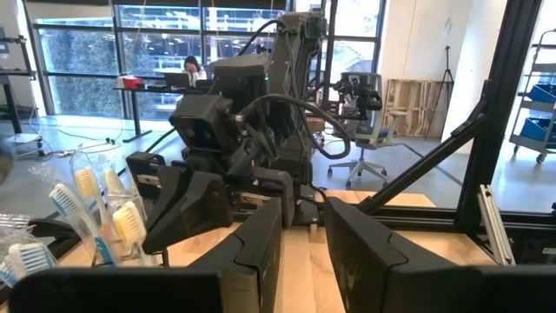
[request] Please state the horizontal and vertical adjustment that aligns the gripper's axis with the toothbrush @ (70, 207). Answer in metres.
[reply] Left by 0.21 m and down by 0.08 m
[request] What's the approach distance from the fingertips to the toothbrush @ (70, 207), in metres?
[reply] Approximately 0.13 m
